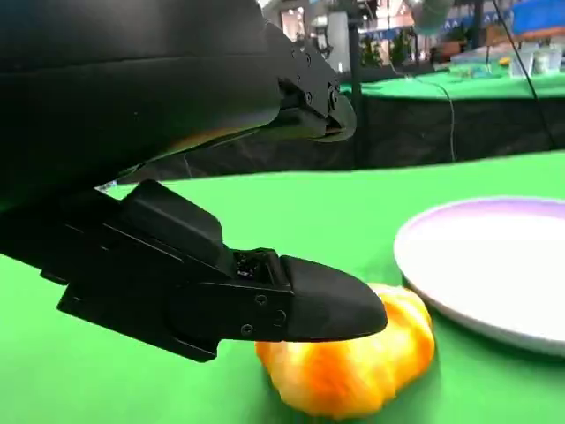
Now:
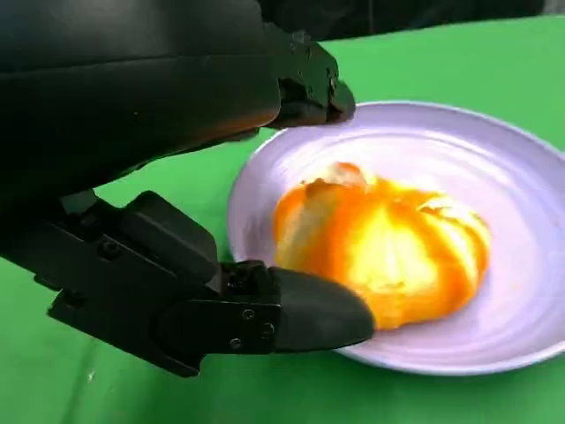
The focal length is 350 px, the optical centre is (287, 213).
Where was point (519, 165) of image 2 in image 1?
out of view
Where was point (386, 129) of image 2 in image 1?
[502, 218]
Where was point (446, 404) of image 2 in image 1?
out of view
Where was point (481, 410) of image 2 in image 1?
out of view
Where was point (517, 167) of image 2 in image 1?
out of view
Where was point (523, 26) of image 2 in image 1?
out of view
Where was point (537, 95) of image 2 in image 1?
out of view
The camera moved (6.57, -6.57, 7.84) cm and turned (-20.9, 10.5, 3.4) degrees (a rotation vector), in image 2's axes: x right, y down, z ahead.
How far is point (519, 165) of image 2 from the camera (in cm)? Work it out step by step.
Match in image 1: out of view, so can't triangulate
Depth ≈ 21.5 cm
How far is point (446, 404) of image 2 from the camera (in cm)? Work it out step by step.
Match in image 1: out of view, so can't triangulate
Depth ≈ 13.5 cm
